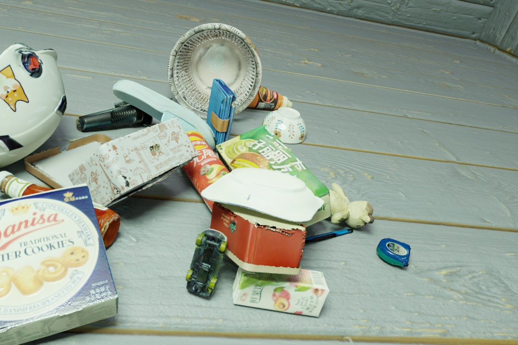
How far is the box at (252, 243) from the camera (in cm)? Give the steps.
Opposite edges: (210, 226), (304, 245)
Physical size: about 13.8 cm
Size in the image = sqrt((304 - 210)^2 + (245 - 226)^2) = 96 px
Focal length: about 440 px
Distance = focal length * physical size / size in the image = 440 * 13.8 / 96 = 63.2 cm
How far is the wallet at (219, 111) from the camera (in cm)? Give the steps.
Opposite edges: (226, 84), (216, 144)
Physical size: about 13.4 cm
Size in the image = sqrt((226 - 216)^2 + (144 - 84)^2) = 61 px
Distance = focal length * physical size / size in the image = 440 * 13.4 / 61 = 96.7 cm
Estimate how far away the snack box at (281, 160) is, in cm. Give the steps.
Opposite edges: (237, 136), (324, 219)
Physical size: about 22.2 cm
Size in the image = sqrt((324 - 237)^2 + (219 - 136)^2) = 120 px
Distance = focal length * physical size / size in the image = 440 * 22.2 / 120 = 81.4 cm
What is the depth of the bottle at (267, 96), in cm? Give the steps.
Opposite edges: (257, 92), (291, 106)
Physical size: about 10.3 cm
Size in the image = sqrt((291 - 257)^2 + (106 - 92)^2) = 37 px
Distance = focal length * physical size / size in the image = 440 * 10.3 / 37 = 122.5 cm
